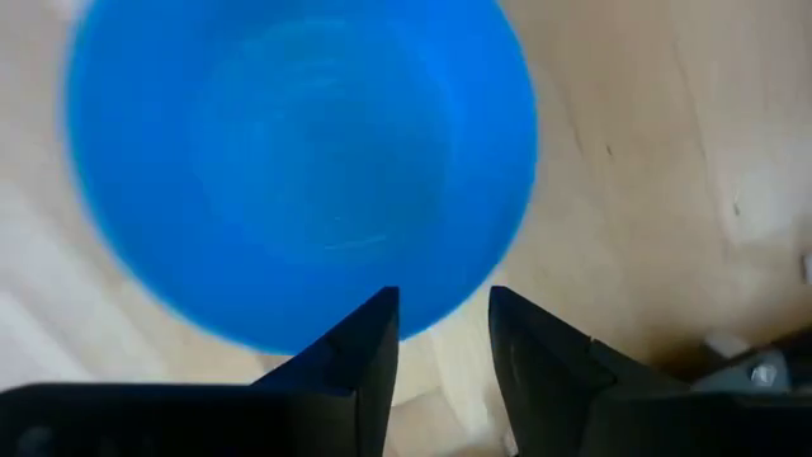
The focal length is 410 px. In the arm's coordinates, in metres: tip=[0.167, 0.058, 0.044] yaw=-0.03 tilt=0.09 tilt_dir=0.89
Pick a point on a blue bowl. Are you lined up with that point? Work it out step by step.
Blue bowl: at (302, 131)
Going straight down, the gripper lands at: (429, 246)
Offset right in the image ≈ -0.046 m
Offset up in the image ≈ 0.043 m
Image right, in the arm's axes = (cos(yaw), sin(yaw)) = (cos(-0.03), sin(-0.03)) = (1.000, -0.030)
Image up, in the arm's axes = (-sin(yaw), cos(yaw)) = (0.030, 1.000)
Move = offset right · image right + offset up · image up = -0.046 · (1.000, -0.030) + 0.043 · (0.030, 1.000) = (-0.045, 0.044) m
Goal = tip + move = (0.167, 0.058) + (-0.045, 0.044) = (0.122, 0.102) m
Length of the move = √((-0.045)² + 0.044²) = 0.063 m
Lined up (within 0.02 m)? 0.063 ≥ 0.02, so no
